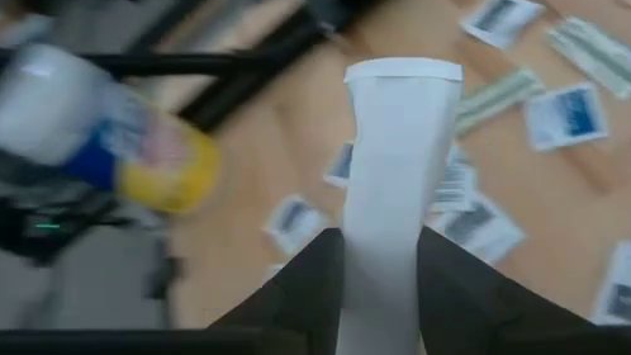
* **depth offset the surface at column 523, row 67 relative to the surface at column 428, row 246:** 9.7 inches
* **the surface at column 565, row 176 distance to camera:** 11.2 inches
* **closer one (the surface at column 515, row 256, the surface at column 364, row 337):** The surface at column 364, row 337
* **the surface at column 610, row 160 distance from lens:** 10.7 inches
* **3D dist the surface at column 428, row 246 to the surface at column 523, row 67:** 12.2 inches
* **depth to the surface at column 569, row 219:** 10.8 inches
